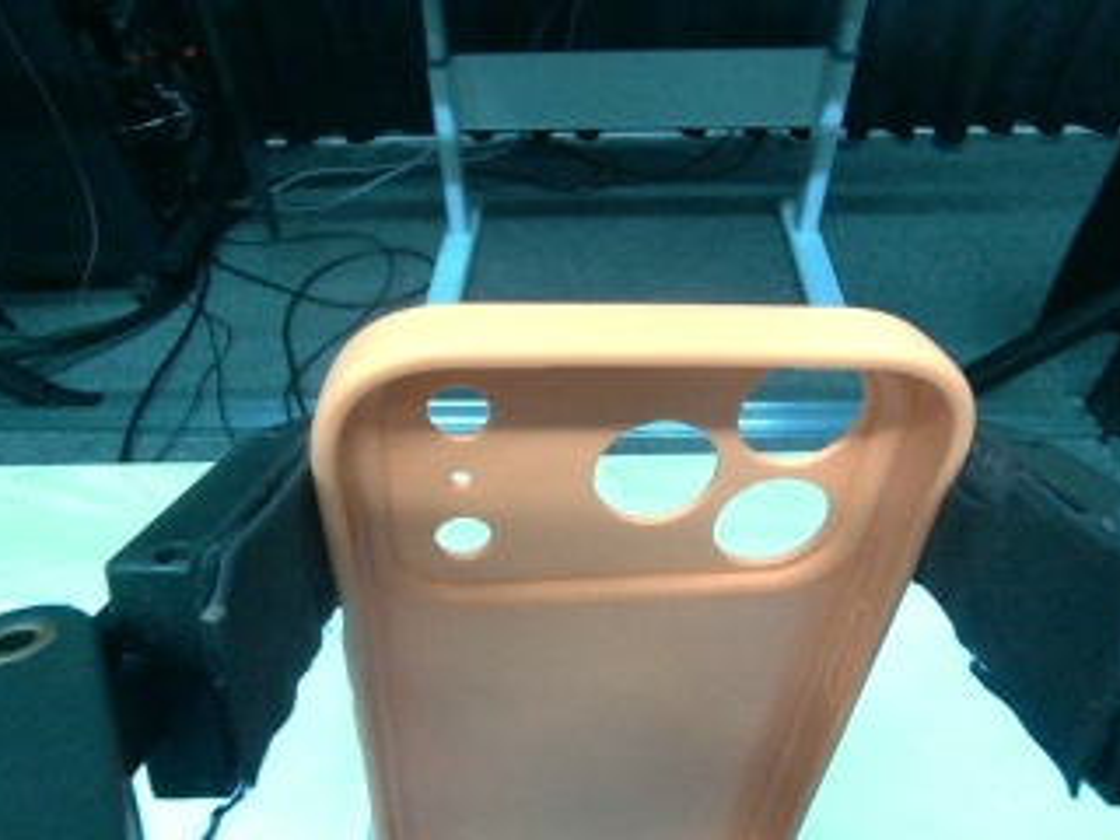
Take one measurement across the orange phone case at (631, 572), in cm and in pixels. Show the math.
Real size ~ 6.7 cm
Edges: (337, 572), (911, 572)
Size in pixels = 911 - 337 = 574 px
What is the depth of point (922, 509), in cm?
8.6
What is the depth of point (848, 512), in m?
0.093
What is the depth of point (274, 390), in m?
1.354
